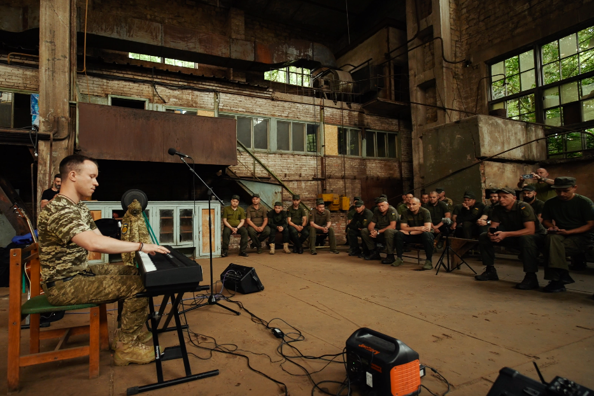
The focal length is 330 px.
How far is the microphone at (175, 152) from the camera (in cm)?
390.2
